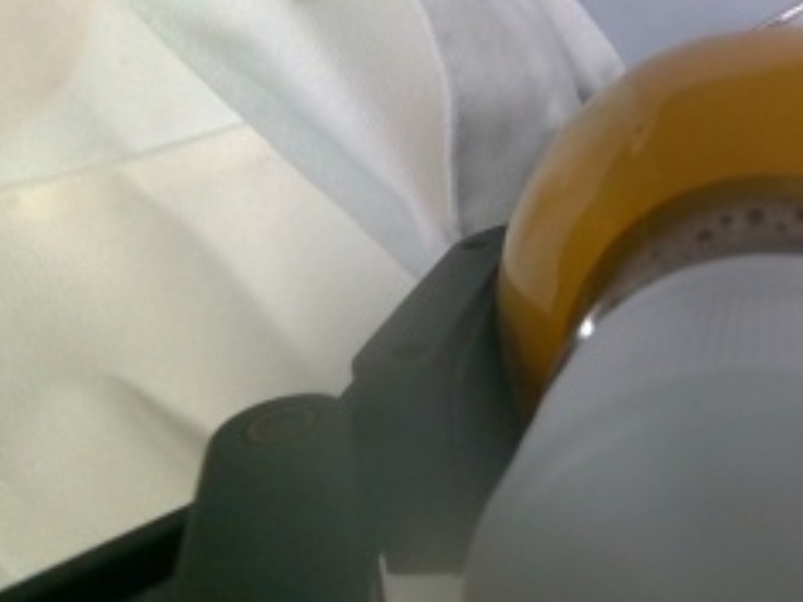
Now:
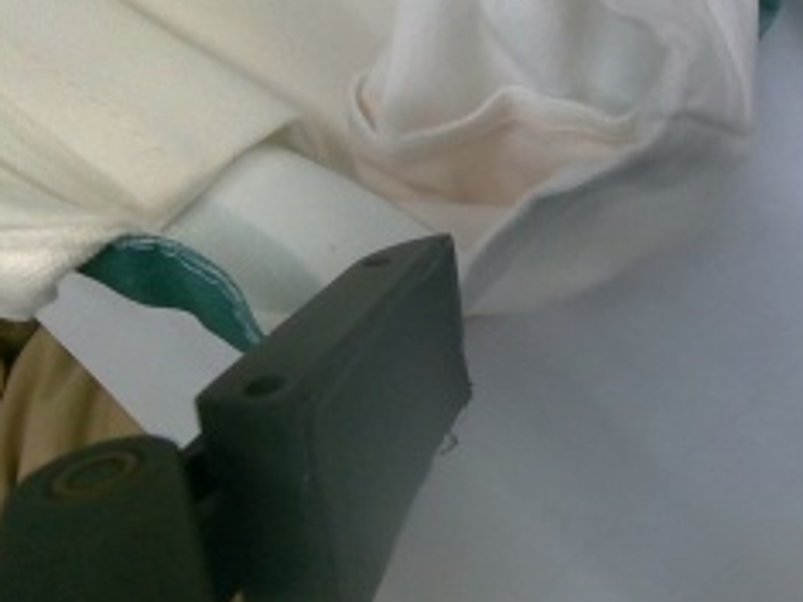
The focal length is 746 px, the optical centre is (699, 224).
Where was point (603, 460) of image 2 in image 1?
out of view
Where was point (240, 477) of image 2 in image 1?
on the gripper
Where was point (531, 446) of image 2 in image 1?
out of view
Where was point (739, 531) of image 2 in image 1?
out of view
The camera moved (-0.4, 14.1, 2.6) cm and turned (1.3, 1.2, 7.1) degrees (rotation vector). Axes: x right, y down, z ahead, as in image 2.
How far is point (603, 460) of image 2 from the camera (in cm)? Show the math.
In image 1: out of view, so can't triangulate
Depth by eye: about 22.9 cm
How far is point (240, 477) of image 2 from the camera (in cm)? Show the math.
In image 1: it moves with the camera, so can't triangulate
Depth by eye: about 6.2 cm
